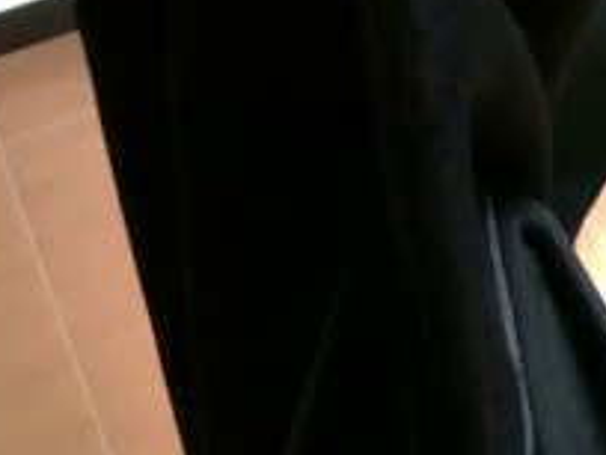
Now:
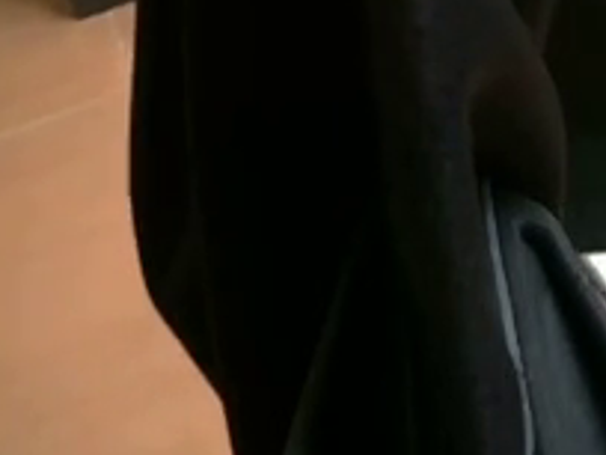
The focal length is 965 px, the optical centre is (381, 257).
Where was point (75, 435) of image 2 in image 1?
out of view
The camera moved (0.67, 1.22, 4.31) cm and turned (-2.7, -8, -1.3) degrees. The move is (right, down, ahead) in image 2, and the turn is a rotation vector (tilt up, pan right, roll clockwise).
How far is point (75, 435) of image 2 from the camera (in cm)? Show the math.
Match in image 1: out of view, so can't triangulate
Depth by eye ≈ 126.8 cm
